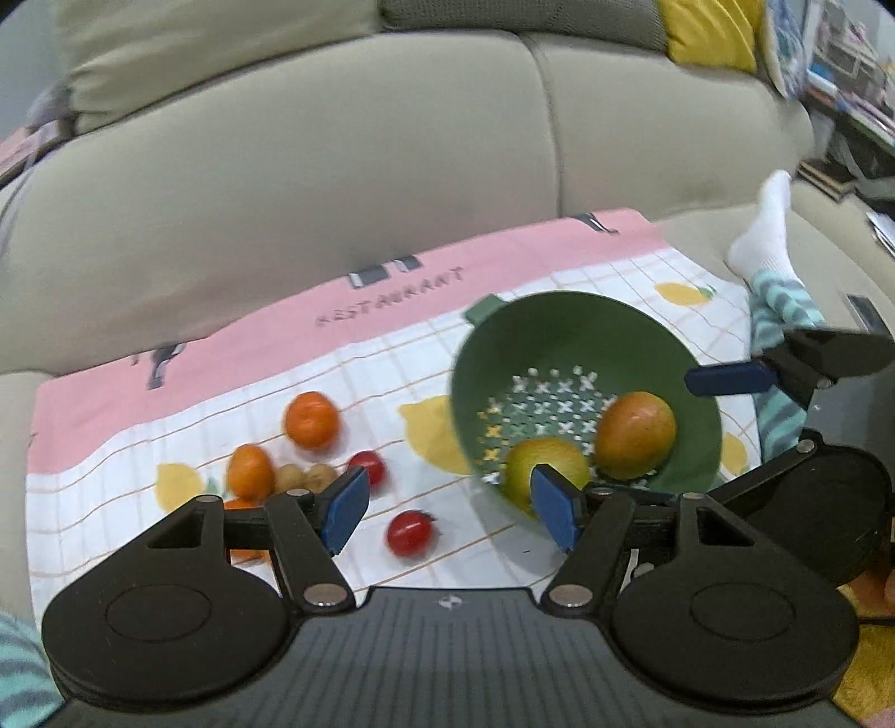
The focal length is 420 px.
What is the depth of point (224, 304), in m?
0.44
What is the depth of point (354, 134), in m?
0.41
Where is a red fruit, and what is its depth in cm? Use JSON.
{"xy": [408, 537], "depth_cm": 26.3}
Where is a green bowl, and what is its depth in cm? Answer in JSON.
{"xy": [542, 362], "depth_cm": 35.9}
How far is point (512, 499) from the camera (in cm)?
25.0
